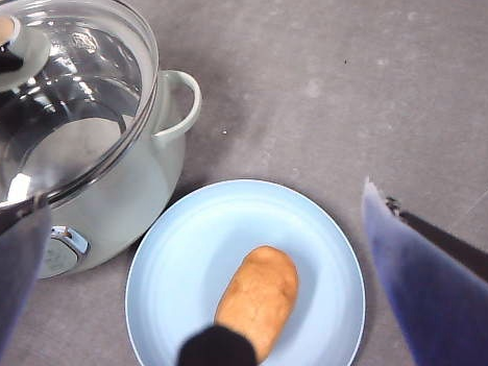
gripper translation to the plate @ (x=188, y=257) (inches; use signs: + is right and down and forward)	[-0.7, +8.2, +9.5]
sideways move to the brown potato @ (x=255, y=306) (inches; positive means right)	+1.4
the brown potato @ (x=255, y=306) vertical offset from gripper line, tool frame (inches; count down as positive)	+7.5
the brown potato @ (x=255, y=306) distance to camera (inches)	13.9
